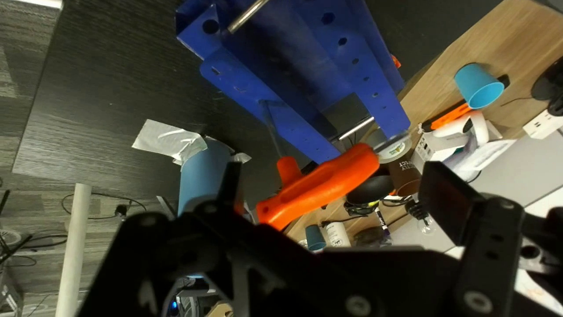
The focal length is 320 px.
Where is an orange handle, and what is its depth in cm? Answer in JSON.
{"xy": [308, 193], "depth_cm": 17.7}
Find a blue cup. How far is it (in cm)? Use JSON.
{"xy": [480, 87], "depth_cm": 70.2}
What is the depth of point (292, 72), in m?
0.32
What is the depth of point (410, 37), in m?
0.33
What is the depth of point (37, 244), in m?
2.23
